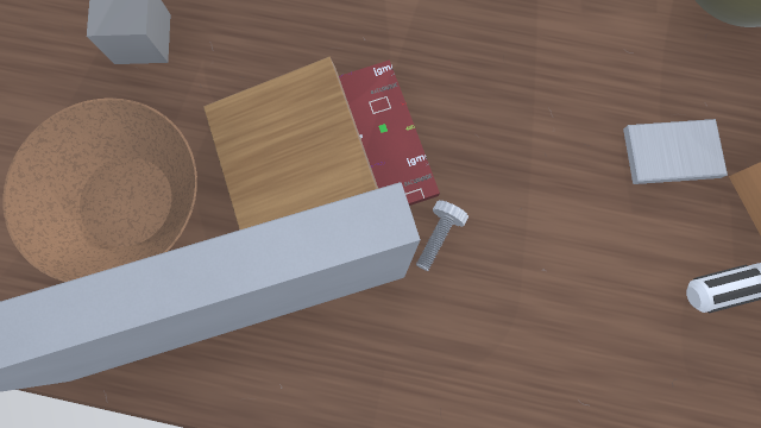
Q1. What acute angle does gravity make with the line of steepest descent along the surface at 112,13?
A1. 90°

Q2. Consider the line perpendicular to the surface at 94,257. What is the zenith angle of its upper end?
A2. 48°

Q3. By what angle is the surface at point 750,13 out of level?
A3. 73°

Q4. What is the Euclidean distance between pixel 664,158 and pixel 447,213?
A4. 0.129 metres

